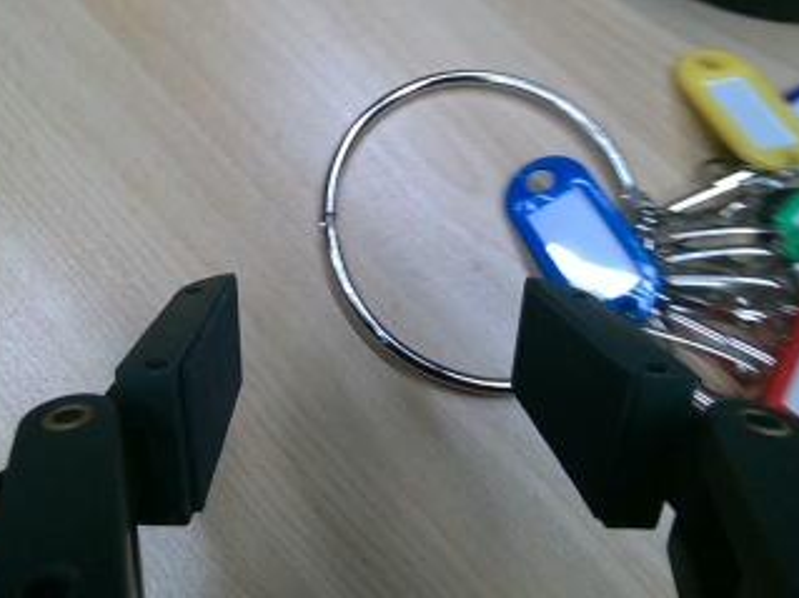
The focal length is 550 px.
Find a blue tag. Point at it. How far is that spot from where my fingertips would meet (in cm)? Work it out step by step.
Where the fingertips would meet: at (377, 339), depth ≈ 11.2 cm
Blue tag: at (579, 236), depth ≈ 13.1 cm
Ahead = object depth - fingertip depth = 13.1 - 11.2 = 1.9 cm
Right of the fingertips ≈ 5.1 cm
Down from the fingertips ≈ -2.4 cm
Straight-line distance = sqrt(ahead^2 + right^2 + down^2) = sqrt(1.9^2 + 5.1^2 + (-2.4)^2) = 5.9 cm
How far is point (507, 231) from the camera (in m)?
0.141
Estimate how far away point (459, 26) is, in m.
0.158
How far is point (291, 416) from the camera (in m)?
0.126
